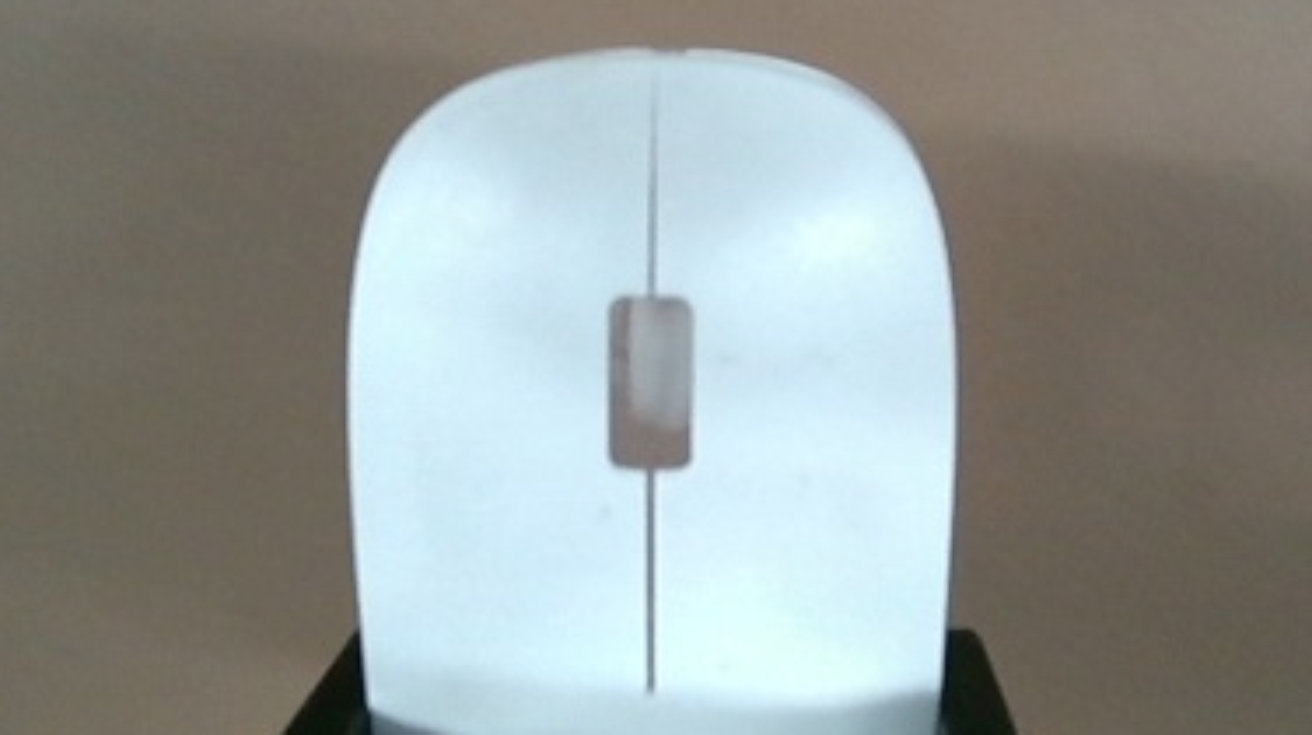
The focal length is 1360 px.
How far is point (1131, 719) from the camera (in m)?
0.250
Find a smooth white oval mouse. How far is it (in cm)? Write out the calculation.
Location: (656, 306)
Opposite edges: (358, 544), (949, 544)
Apparent size = 949 - 358 = 591 px
Real size ≈ 5.5 cm
Distance = focal length · real size / apparent size = 1360 · 5.5 / 591 = 12.7 cm
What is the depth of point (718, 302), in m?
0.121
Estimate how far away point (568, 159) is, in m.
0.121
